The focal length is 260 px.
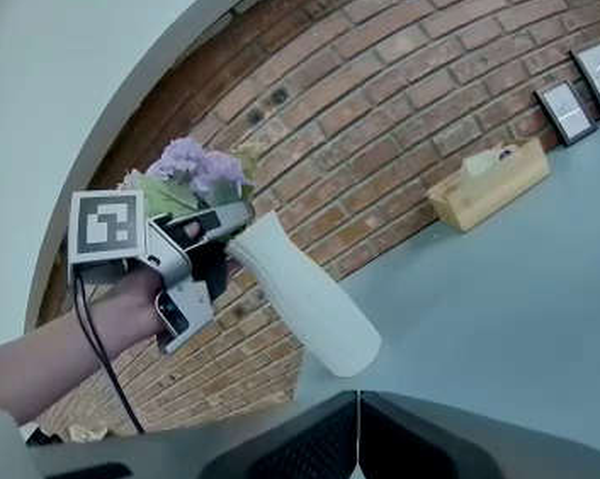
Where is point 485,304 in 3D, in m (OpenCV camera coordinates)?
(0.236, 0.084, 0.268)

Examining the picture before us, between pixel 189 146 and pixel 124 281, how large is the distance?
0.476 ft

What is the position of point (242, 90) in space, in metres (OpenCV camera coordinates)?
(-0.147, -0.348, 0.581)

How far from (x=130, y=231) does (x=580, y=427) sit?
0.401m

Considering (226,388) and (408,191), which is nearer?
(408,191)

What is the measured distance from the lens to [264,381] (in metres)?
0.838

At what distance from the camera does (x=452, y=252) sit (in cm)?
41.5

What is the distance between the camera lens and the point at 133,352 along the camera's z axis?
0.945 metres

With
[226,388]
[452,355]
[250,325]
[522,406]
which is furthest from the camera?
[226,388]

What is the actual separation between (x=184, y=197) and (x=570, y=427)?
40.9cm

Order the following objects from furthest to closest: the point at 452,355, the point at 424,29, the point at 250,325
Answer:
the point at 250,325, the point at 424,29, the point at 452,355

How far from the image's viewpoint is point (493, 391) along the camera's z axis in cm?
17.4

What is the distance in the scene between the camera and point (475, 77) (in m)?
0.455

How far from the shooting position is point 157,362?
0.931 m

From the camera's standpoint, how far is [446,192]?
0.482 meters

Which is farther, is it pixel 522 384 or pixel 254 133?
pixel 254 133

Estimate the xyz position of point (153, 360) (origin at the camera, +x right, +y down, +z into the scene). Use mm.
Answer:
(-597, 459, 932)

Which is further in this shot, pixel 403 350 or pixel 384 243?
pixel 384 243

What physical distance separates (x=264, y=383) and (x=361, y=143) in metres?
0.819

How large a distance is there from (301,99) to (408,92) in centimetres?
24.2

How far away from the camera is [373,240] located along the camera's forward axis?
62.1 cm

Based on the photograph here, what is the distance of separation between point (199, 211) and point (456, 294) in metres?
0.350

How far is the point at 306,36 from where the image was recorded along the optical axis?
515 millimetres
